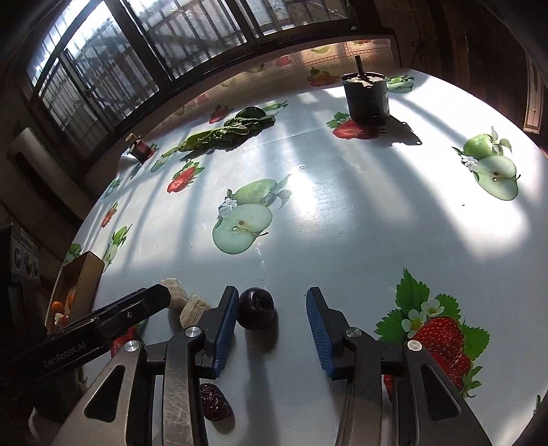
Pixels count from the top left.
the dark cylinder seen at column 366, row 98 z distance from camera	19 centimeters
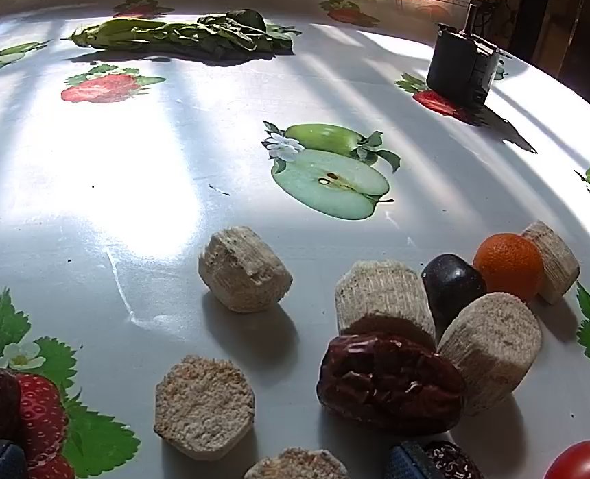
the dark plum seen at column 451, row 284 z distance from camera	14 centimeters
